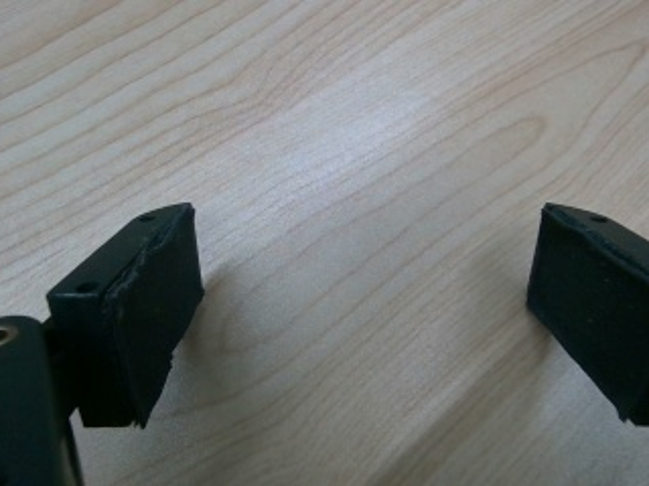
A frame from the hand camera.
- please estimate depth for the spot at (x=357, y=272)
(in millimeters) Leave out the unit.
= 109
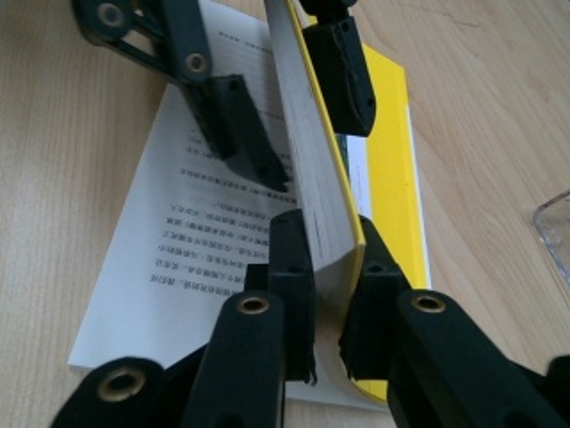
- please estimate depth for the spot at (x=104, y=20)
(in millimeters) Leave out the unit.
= 91
